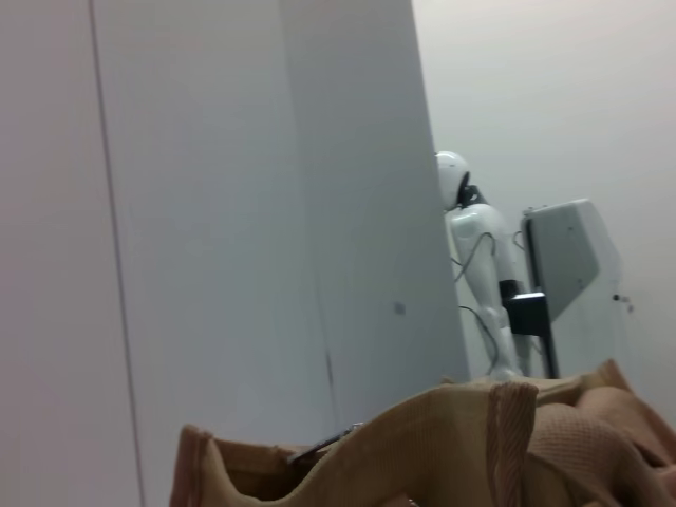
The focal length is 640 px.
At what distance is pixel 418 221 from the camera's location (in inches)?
48.69

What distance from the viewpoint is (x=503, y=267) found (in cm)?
226.2

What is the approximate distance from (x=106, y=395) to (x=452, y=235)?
1725 mm

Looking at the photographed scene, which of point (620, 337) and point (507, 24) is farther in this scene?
point (507, 24)

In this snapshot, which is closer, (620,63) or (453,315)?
(453,315)

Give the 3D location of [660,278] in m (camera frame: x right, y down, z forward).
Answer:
(1.275, 0.086, 2.512)

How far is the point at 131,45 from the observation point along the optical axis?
0.701m

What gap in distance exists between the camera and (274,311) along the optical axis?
873 millimetres

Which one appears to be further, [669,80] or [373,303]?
[669,80]

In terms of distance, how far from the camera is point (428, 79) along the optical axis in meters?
2.926

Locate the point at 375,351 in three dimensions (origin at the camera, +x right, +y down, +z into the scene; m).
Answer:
(0.074, 0.157, 1.058)

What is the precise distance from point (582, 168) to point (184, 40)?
7.210ft

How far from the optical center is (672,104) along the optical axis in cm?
249.1

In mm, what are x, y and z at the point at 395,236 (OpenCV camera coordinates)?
(118, -37, 1164)

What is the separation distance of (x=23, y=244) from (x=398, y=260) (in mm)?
716

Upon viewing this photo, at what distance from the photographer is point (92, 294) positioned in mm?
605

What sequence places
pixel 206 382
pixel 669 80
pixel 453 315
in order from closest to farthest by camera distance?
pixel 206 382, pixel 453 315, pixel 669 80

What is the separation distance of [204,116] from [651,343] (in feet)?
7.491

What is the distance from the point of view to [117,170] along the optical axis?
0.658 meters

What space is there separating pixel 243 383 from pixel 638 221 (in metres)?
2.207

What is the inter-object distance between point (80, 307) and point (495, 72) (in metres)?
2.519

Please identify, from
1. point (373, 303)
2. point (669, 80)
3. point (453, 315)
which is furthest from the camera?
point (669, 80)

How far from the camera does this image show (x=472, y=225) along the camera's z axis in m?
2.174
